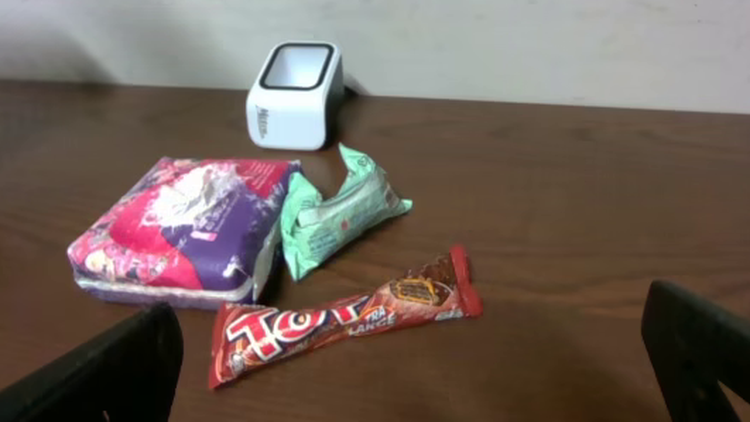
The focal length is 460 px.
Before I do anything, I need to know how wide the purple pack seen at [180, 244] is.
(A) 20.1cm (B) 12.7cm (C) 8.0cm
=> B
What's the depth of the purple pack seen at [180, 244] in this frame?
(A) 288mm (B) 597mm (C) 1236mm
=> A
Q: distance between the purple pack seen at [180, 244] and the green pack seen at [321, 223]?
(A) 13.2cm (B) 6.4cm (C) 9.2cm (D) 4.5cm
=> C
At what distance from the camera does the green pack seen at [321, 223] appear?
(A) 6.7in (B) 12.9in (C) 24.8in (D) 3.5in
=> B
